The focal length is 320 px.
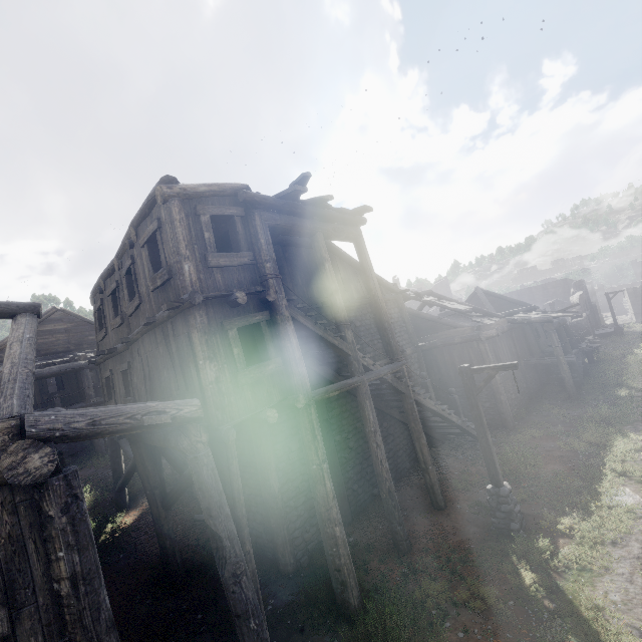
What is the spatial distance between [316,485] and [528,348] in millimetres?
20290

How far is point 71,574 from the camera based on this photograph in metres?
4.27

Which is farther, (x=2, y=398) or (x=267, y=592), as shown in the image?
(x=267, y=592)

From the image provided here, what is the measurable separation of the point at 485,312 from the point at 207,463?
20.4 meters

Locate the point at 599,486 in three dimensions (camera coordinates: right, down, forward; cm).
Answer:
(890, 527, 1026)

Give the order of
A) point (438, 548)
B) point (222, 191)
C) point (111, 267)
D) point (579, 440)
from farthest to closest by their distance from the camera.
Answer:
point (579, 440) → point (111, 267) → point (438, 548) → point (222, 191)

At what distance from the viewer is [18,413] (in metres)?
4.61

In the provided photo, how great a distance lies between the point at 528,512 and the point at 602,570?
2.79 meters

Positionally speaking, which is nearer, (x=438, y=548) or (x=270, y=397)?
(x=270, y=397)

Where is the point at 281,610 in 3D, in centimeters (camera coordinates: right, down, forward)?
(-97, 706, 783)

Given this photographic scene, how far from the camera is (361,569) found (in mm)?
8578

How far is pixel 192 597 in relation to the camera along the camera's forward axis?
856 cm

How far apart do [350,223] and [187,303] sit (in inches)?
271

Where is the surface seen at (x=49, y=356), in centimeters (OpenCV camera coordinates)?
(-1607, 211, 1902)

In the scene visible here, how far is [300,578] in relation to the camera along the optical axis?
28.7 feet

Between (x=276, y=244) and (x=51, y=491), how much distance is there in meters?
9.17

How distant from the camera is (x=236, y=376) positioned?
7.12 m

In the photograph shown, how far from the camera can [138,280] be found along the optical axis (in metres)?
9.06

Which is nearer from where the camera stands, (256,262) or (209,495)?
(209,495)

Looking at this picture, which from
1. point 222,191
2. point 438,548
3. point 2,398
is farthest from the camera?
point 438,548

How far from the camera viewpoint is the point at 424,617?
673cm

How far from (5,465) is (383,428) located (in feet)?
38.0

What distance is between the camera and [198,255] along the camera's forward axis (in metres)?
7.38
